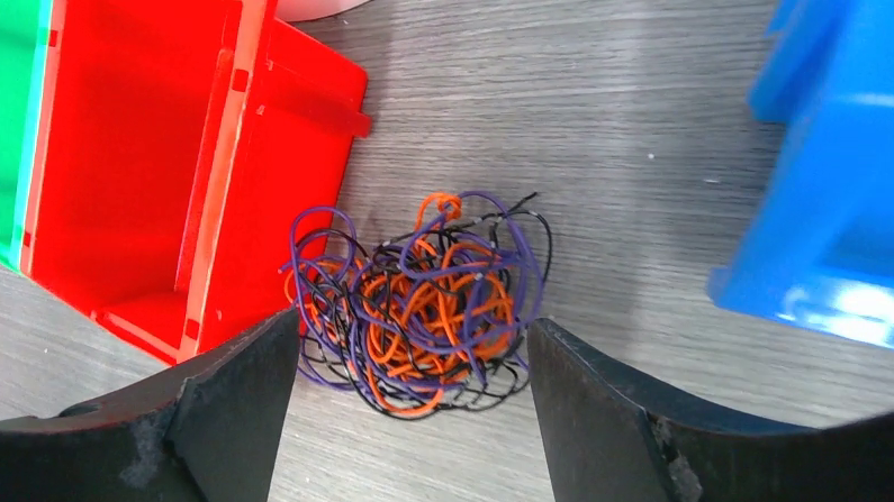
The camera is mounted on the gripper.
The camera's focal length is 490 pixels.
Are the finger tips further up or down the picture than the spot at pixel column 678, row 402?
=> Up.
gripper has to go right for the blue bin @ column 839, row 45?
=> Yes.
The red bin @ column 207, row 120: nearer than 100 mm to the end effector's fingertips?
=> No.
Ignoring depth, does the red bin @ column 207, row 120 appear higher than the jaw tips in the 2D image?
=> Yes.
